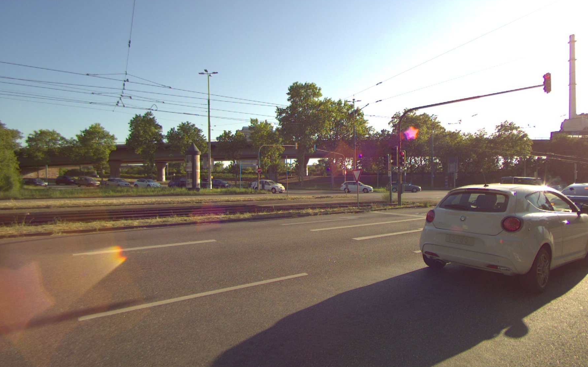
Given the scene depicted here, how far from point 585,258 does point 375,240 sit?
12.5 ft

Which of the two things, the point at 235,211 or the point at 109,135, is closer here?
the point at 235,211

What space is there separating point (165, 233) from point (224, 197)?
603 inches

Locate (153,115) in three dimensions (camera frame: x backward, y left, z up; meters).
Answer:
(-71.75, 31.19, 14.59)

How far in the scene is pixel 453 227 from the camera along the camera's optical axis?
193 inches

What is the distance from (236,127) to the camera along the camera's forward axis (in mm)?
61736

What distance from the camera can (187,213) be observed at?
13848mm

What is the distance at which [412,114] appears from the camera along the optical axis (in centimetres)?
7560

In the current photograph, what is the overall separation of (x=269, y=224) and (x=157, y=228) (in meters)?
3.38

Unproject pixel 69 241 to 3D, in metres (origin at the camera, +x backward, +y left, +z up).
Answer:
(-7.56, 5.22, -1.30)

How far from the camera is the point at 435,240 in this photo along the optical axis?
5.10m

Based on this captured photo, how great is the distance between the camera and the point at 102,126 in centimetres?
7917

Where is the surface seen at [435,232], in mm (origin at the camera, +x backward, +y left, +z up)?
(-5128, -2224, -737)

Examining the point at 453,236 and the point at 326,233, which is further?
the point at 326,233

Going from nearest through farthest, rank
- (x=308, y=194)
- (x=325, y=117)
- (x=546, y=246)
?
(x=546, y=246)
(x=308, y=194)
(x=325, y=117)

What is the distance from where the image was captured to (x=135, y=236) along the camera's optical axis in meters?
8.32

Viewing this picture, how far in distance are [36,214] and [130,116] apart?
2477 inches

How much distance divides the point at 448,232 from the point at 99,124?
296 feet

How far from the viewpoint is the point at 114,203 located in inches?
767

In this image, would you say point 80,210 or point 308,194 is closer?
point 80,210

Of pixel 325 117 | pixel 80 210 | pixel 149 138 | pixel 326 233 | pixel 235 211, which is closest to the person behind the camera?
pixel 326 233

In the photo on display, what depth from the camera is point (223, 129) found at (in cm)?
6336

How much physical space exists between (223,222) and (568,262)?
902 cm
